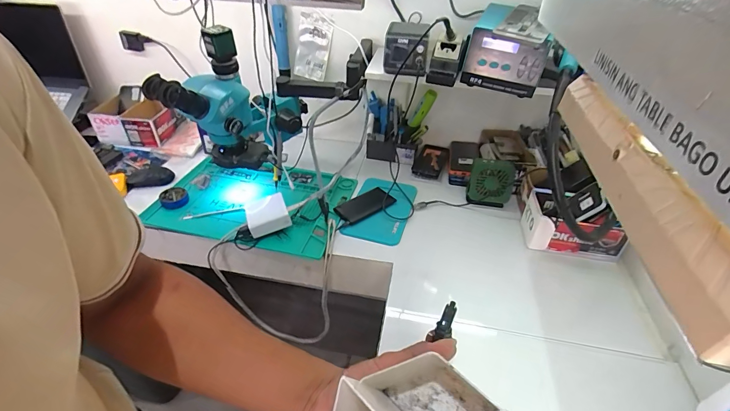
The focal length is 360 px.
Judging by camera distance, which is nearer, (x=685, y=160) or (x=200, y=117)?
(x=685, y=160)

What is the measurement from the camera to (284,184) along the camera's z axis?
0.92 meters

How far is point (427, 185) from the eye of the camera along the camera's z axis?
3.111 ft

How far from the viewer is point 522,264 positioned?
78.8cm

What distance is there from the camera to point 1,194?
16.9 cm

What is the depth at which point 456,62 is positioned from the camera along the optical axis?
0.73 metres

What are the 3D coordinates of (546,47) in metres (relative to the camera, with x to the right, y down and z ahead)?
(0.318, -0.276, 0.632)

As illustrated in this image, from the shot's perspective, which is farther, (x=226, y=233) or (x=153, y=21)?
(x=153, y=21)

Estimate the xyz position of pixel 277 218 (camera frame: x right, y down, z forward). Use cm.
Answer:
(-18.5, 2.7, 76.8)

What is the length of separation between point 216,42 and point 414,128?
1.738ft

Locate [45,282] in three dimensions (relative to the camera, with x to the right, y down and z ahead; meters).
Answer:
(-0.166, 0.040, 0.188)

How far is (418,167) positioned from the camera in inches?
39.07

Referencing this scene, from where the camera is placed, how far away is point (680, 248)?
194mm

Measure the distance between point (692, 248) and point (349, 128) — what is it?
966 mm

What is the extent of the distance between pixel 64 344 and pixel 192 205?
0.71m

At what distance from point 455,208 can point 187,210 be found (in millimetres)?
633

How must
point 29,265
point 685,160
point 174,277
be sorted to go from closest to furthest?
point 29,265 → point 685,160 → point 174,277

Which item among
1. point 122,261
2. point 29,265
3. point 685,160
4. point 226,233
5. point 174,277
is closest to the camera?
point 29,265

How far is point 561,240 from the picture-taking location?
73.5 centimetres

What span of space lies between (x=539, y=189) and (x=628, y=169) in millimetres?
585

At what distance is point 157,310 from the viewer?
335 millimetres

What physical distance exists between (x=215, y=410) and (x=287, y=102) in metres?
1.08

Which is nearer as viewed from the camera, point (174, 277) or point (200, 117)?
point (174, 277)
